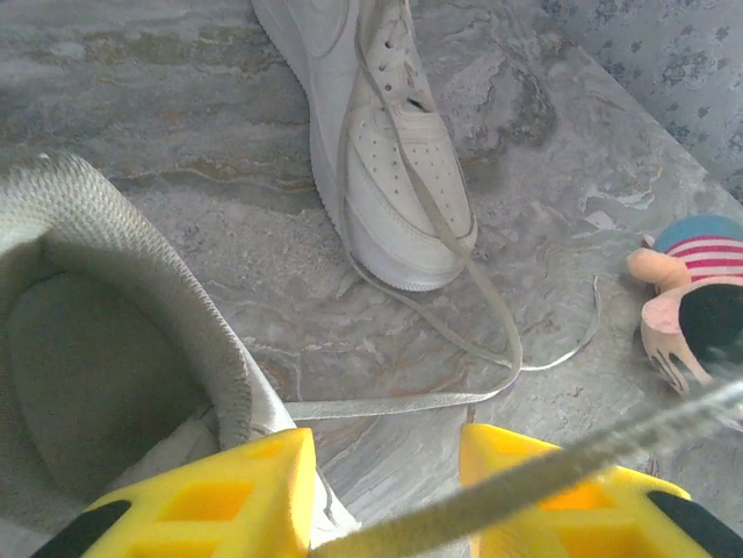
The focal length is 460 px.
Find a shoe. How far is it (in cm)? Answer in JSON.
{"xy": [386, 227], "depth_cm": 24.4}
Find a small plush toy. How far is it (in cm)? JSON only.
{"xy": [692, 322], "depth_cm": 28.3}
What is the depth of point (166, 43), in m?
0.290
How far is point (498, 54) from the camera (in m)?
0.447
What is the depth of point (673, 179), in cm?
48.0
